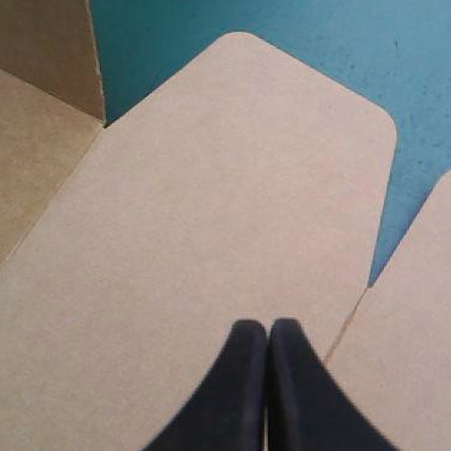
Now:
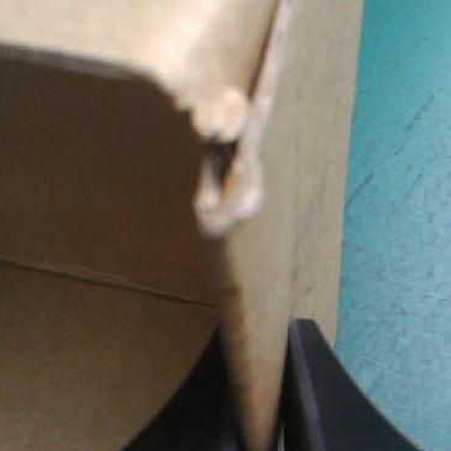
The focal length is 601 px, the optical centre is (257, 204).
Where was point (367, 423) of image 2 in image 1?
on the gripper
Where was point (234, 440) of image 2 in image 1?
on the gripper
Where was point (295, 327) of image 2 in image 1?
on the gripper
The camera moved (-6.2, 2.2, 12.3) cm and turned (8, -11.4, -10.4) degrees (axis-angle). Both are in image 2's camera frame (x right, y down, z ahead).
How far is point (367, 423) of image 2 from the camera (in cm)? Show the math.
Same point in image 1: it moves with the camera, so can't triangulate
Estimated depth ≈ 8.2 cm
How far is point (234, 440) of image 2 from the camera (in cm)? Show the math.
Same point in image 1: it moves with the camera, so can't triangulate
Estimated depth ≈ 7.7 cm
